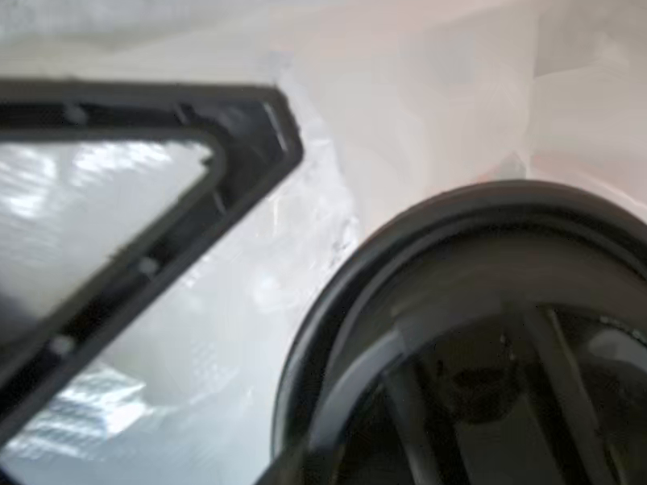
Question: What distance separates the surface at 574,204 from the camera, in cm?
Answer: 8.8 cm

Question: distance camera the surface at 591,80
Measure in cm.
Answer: 29.2 cm

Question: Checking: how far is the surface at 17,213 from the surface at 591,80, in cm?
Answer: 28.7 cm

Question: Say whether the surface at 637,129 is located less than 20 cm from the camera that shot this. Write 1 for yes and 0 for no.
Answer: 0

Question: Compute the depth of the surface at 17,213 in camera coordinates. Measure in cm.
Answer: 11.3 cm

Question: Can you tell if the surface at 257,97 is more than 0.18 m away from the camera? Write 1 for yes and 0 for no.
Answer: 0

